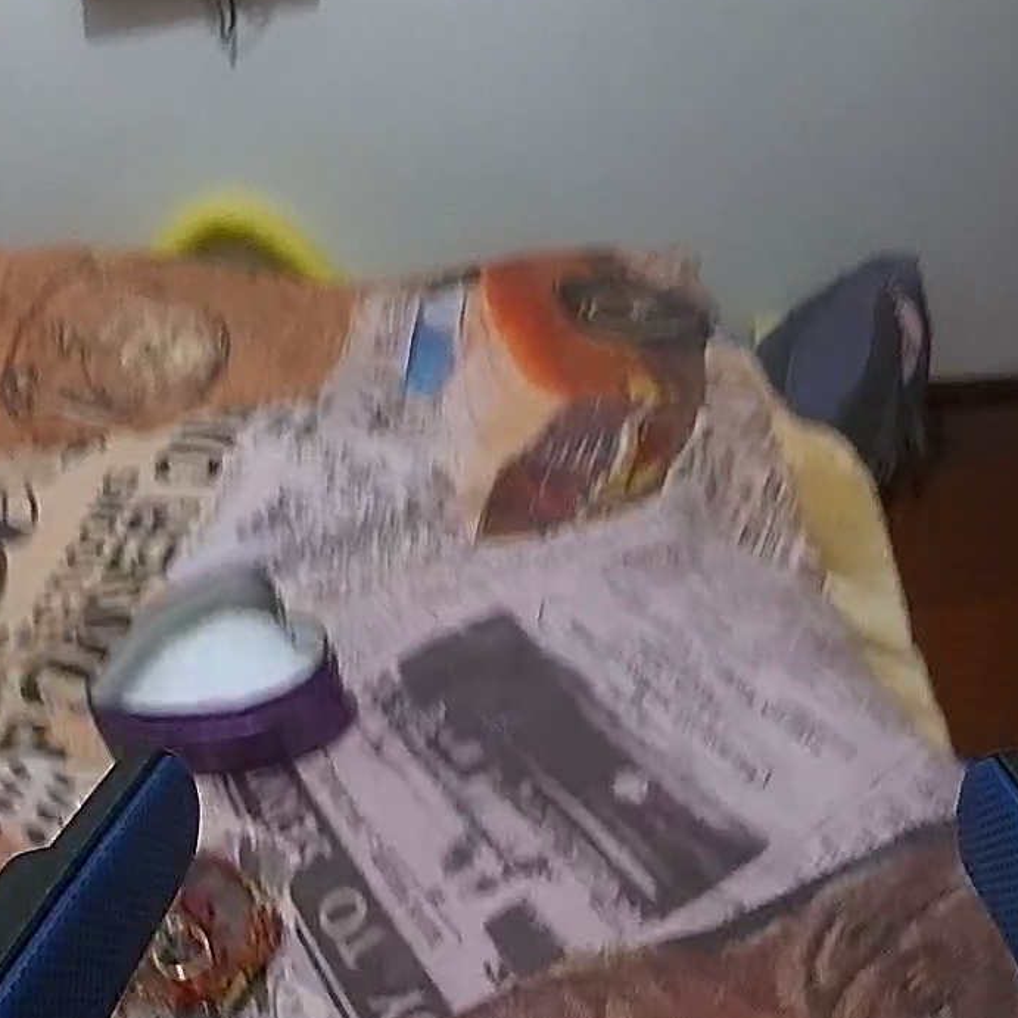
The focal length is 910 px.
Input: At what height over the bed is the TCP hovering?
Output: 0.137 m
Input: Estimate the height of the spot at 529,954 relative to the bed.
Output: 0.000 m
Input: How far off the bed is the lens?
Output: 0.230 m
